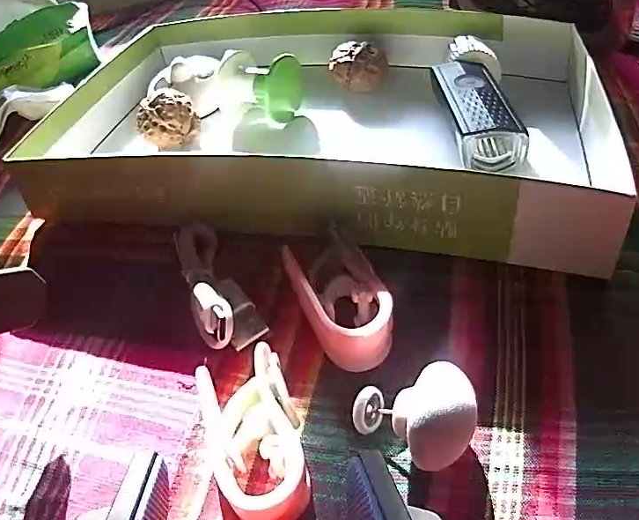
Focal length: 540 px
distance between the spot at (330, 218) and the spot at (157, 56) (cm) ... 19.5
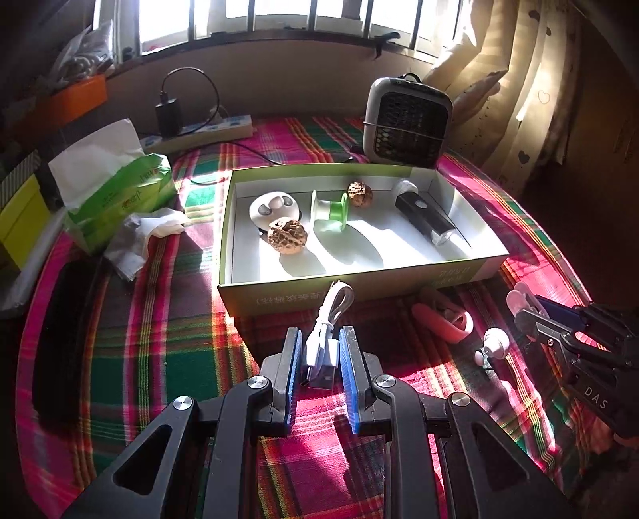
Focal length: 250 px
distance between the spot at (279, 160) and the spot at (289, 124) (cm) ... 18.8
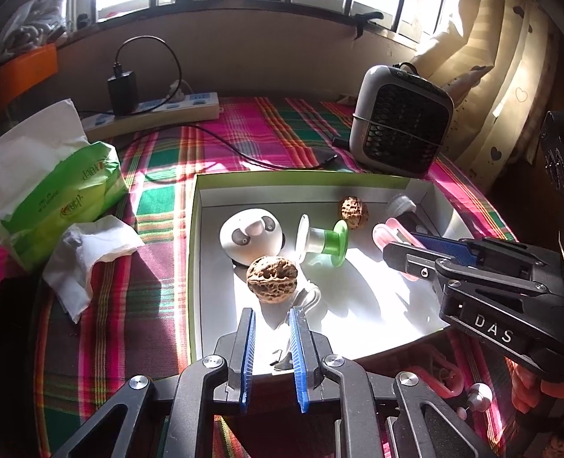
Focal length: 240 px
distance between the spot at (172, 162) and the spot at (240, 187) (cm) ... 11.0
